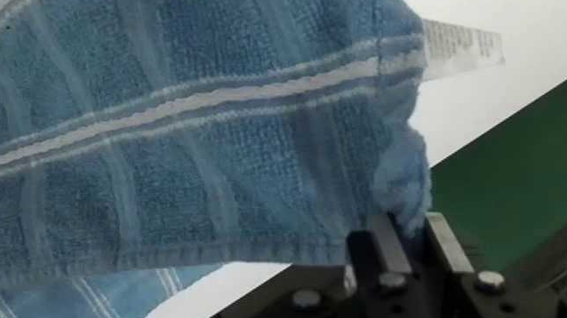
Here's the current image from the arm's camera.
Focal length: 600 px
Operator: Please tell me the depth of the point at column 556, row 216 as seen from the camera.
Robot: 41.7 in.
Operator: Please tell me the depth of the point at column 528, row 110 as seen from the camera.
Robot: 45.5 in.
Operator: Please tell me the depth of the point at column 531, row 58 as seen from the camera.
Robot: 24.7 in.
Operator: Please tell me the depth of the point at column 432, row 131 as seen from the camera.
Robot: 24.1 in.
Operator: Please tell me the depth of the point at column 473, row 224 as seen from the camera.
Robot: 40.6 in.
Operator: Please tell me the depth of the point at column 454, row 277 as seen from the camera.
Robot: 5.1 in.
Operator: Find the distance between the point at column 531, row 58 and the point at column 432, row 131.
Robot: 5.2 in.
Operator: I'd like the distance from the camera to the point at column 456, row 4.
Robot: 19.4 in.
